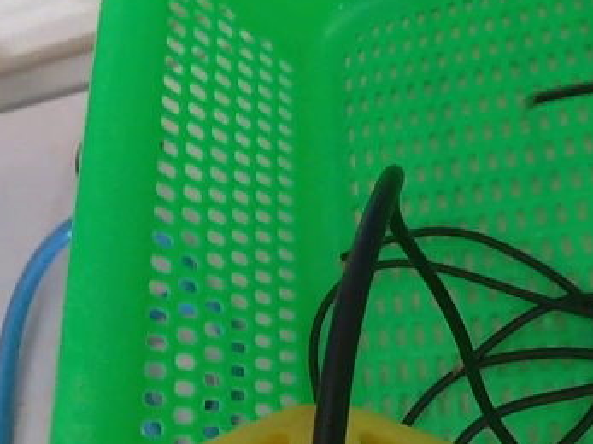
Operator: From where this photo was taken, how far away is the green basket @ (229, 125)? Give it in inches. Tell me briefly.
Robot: The green basket @ (229, 125) is at a depth of 9.0 in.
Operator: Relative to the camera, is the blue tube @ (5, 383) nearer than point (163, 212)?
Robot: No.
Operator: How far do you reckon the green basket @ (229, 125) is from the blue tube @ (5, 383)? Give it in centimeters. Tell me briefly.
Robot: A string stretched from the green basket @ (229, 125) to the blue tube @ (5, 383) would measure 15.7 cm.
